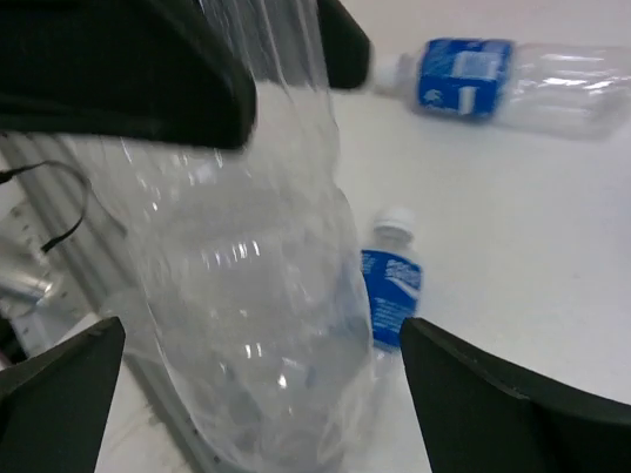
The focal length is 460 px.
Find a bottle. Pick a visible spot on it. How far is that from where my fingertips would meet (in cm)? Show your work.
Where the fingertips would meet: at (260, 329), depth ≈ 14.9 cm
Bottle: at (570, 92), depth ≈ 41.0 cm
Ahead = object depth − fingertip depth = 41.0 − 14.9 = 26.1 cm
Right of the fingertips ≈ 27.5 cm
Down from the fingertips ≈ -17.1 cm
Straight-line distance = √(ahead² + right² + down²) = √(26.1² + 27.5² + (-17.1)²) = 41.6 cm
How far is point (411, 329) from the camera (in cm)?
13.8
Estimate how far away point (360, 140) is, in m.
0.465
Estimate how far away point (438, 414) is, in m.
0.117
